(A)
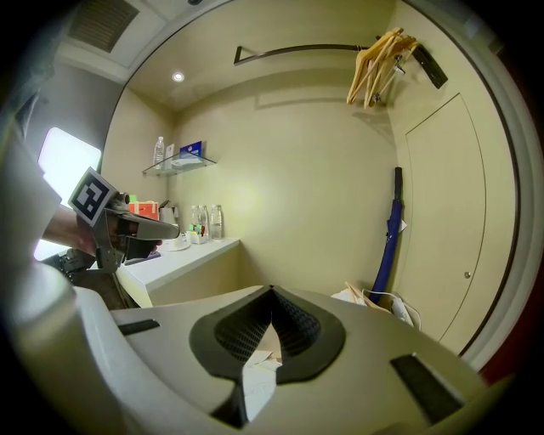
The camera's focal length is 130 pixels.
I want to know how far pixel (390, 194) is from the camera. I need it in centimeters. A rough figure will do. 53
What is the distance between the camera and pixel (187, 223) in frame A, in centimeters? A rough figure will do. 90
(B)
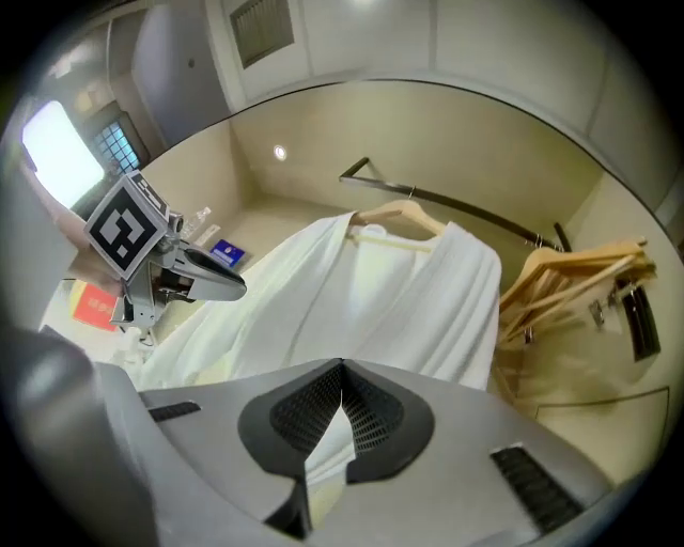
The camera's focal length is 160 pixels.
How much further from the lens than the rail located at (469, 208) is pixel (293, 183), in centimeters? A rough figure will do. 49
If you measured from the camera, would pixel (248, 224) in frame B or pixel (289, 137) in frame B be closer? pixel (289, 137) in frame B
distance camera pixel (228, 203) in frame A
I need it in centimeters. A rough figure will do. 78
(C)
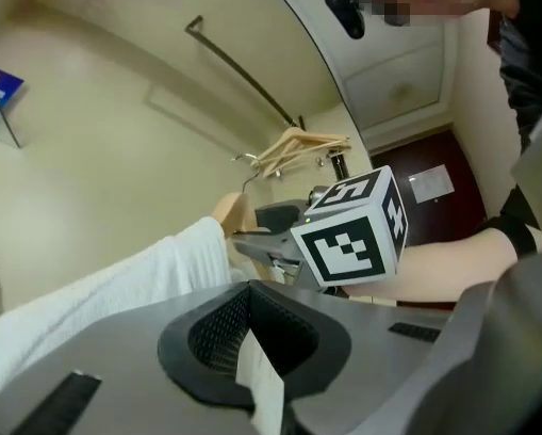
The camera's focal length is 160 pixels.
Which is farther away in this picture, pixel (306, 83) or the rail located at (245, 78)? pixel (306, 83)
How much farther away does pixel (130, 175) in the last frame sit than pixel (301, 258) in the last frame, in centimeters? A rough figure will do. 20
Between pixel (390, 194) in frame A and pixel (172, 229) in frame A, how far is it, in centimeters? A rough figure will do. 87
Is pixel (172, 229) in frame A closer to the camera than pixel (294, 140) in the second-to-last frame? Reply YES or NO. YES.
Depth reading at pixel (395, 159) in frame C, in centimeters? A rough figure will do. 126
